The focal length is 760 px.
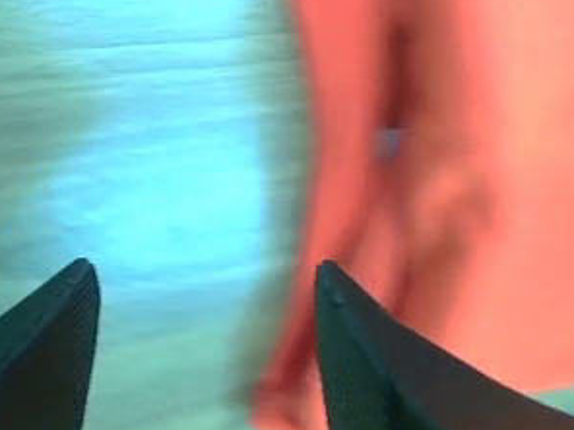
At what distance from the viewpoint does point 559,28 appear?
23.3 cm

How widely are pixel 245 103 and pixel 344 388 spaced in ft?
0.398

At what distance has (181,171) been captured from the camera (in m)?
0.211

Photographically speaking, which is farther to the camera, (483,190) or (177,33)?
(483,190)

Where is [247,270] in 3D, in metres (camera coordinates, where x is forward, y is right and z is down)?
(0.232, -0.012, 0.017)

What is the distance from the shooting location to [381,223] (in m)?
0.240

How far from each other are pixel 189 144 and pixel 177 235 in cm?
2.6

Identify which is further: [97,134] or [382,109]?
[382,109]

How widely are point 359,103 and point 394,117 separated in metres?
0.015

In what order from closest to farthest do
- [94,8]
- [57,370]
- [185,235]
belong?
[57,370] → [94,8] → [185,235]

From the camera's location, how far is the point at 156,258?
214 millimetres

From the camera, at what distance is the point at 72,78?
0.188 metres

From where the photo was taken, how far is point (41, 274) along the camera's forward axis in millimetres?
198

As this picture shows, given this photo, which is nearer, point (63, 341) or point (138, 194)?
point (63, 341)

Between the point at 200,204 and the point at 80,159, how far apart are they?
38 millimetres

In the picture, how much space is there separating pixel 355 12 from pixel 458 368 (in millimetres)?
148

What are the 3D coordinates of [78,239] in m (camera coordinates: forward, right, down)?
(0.200, -0.056, 0.006)

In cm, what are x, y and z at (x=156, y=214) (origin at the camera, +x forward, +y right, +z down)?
(21.0, -3.7, 0.0)

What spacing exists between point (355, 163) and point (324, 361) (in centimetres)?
11.4

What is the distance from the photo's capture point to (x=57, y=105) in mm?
188

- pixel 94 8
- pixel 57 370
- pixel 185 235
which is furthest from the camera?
pixel 185 235

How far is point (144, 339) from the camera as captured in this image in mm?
220

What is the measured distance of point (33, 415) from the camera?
9.9 centimetres
